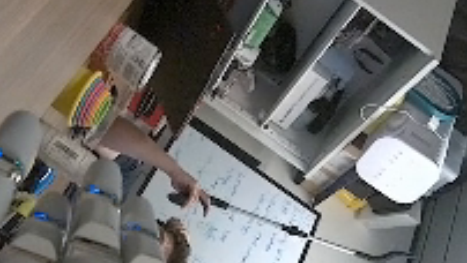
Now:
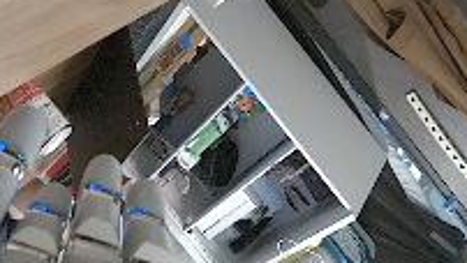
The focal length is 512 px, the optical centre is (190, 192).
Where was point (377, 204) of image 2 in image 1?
[458, 40]
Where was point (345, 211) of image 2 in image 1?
[425, 57]
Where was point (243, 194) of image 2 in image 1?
[313, 73]
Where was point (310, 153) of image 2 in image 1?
[376, 7]
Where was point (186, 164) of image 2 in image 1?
[247, 61]
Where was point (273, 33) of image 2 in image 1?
out of view
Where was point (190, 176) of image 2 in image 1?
[253, 72]
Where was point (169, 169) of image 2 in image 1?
[231, 71]
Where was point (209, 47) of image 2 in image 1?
out of view
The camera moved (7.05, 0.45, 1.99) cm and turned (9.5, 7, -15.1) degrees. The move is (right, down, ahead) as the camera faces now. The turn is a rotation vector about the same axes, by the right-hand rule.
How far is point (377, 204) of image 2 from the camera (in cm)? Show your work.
In image 1: (458, 40)
Lens distortion: small, but non-square pixels can throw off triangulation
Depth by eye ≈ 207.4 cm
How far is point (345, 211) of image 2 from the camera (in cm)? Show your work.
In image 1: (425, 57)
Lens distortion: small, but non-square pixels can throw off triangulation
Depth by eye ≈ 179.7 cm
